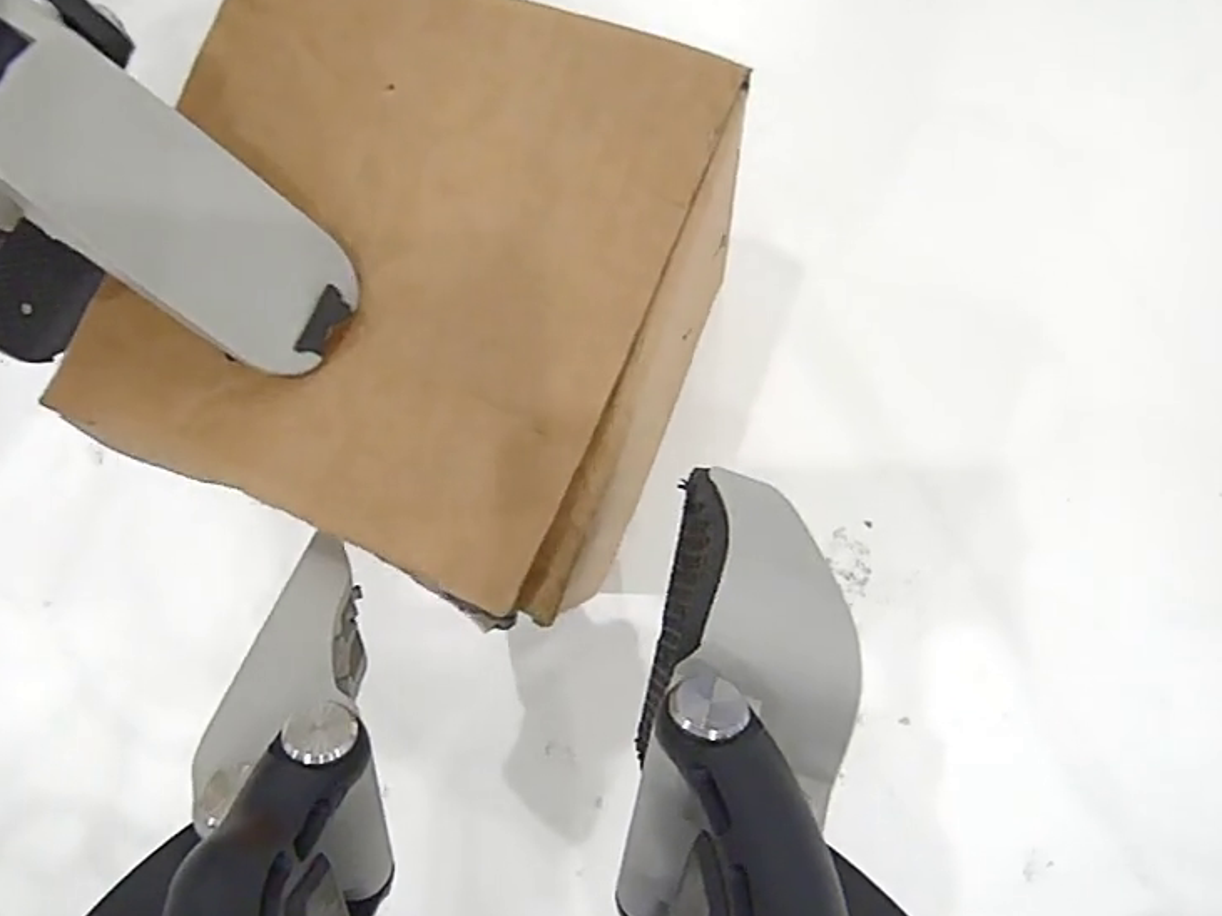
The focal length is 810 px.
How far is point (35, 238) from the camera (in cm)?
17.4
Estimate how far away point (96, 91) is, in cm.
9.7
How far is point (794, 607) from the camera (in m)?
0.100
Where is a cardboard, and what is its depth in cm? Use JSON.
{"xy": [522, 179], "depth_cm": 11.5}
